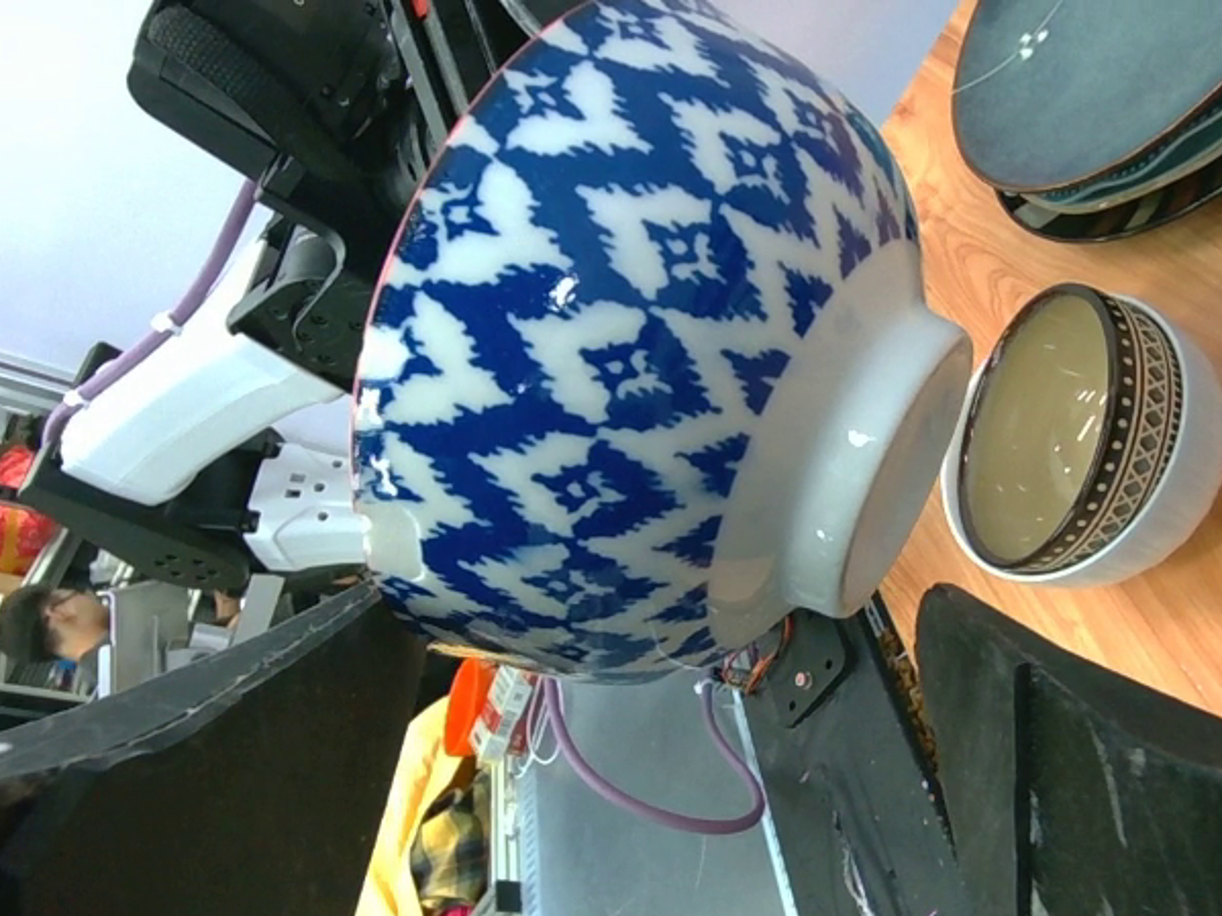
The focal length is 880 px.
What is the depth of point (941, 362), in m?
0.121
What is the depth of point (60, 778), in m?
0.066
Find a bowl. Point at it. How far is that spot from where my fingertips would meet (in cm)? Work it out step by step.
Where the fingertips would meet: at (668, 590), depth ≈ 14.9 cm
Bowl: at (1088, 458), depth ≈ 30.2 cm
Forward = object depth − fingertip depth = 30.2 − 14.9 = 15.3 cm
Right of the fingertips ≈ 13.9 cm
Down from the fingertips ≈ -2.7 cm
Total distance = √(forward² + right² + down²) = √(15.3² + 13.9² + (-2.7)²) = 20.8 cm
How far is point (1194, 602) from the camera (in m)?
0.341
